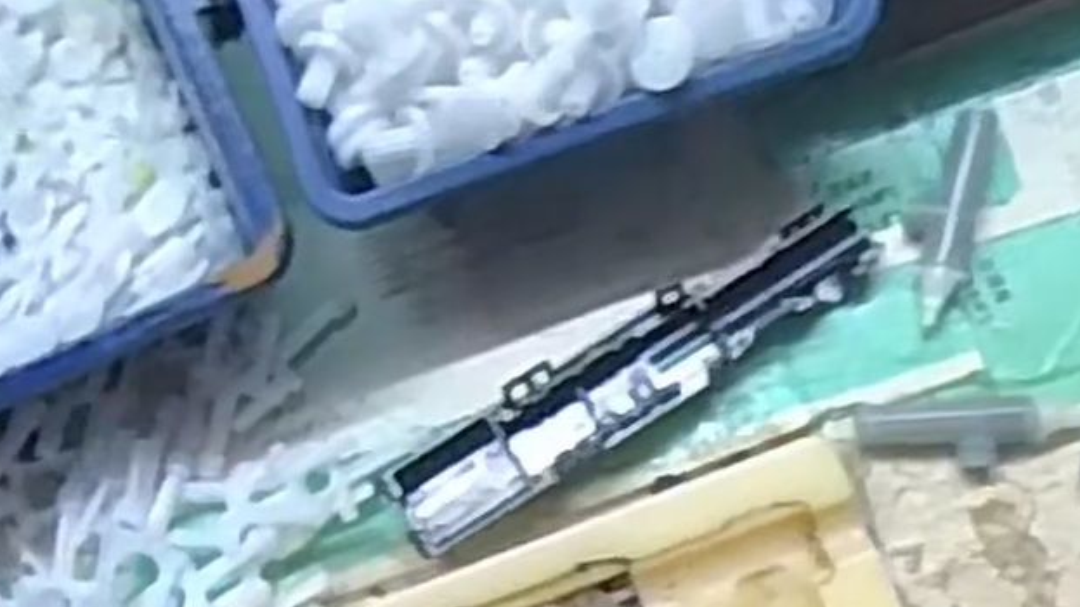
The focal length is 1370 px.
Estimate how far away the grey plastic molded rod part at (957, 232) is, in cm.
30.3
